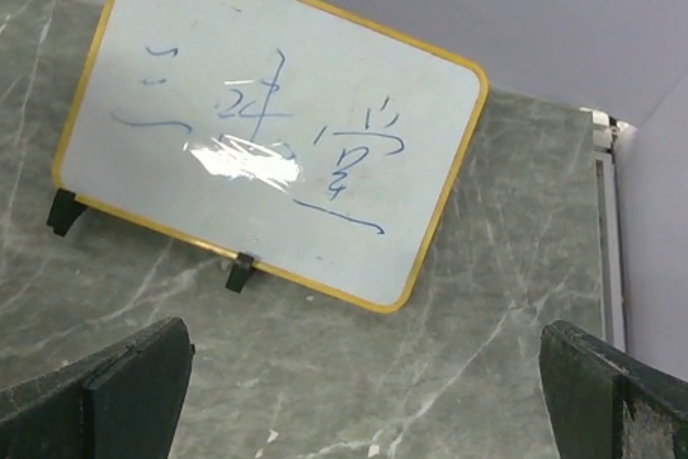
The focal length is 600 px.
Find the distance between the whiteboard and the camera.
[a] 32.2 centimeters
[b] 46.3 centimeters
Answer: b
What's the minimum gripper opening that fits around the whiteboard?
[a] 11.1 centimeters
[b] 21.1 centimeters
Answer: b
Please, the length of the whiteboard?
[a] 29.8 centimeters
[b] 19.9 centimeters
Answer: a
